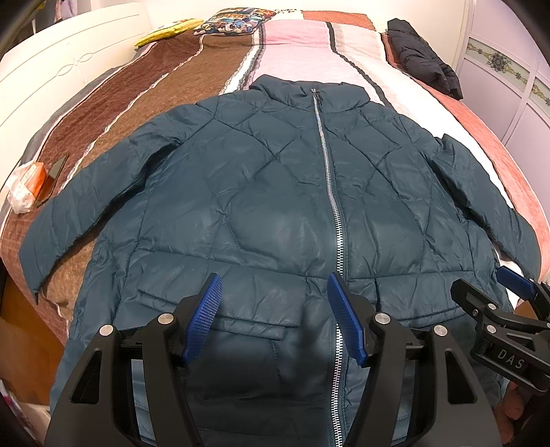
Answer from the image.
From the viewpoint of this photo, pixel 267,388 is 12.7cm away.
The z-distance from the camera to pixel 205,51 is 77.5cm.
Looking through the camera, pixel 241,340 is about 14.6cm away.
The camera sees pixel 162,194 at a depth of 21.7cm.
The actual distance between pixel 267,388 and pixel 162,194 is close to 21.9cm.
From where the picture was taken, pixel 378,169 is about 25.3cm away.
